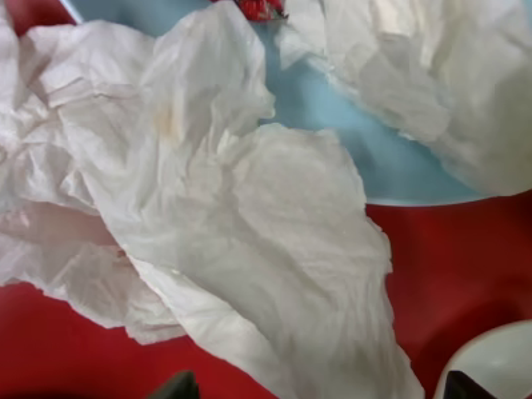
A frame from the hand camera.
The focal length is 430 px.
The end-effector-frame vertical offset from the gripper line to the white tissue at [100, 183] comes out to five centimetres up.
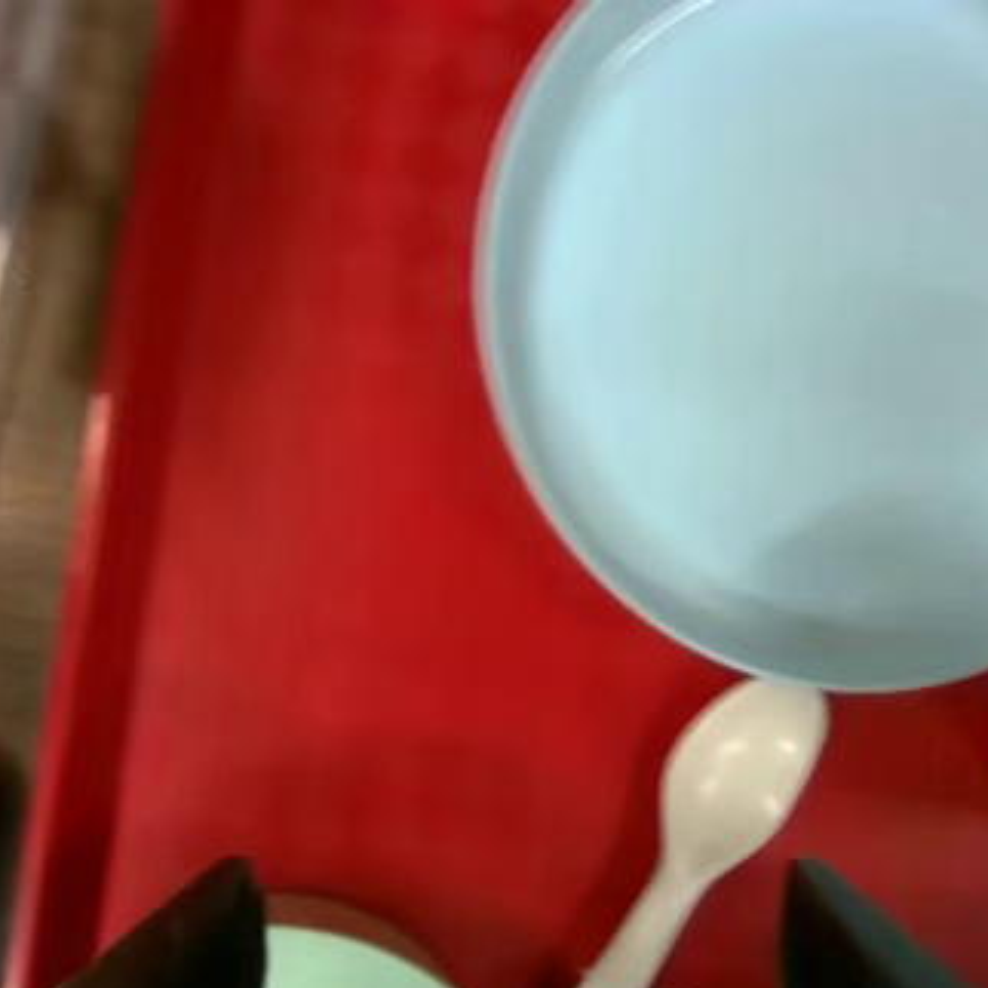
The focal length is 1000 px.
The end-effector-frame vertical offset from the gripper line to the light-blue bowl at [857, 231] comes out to four centimetres up.
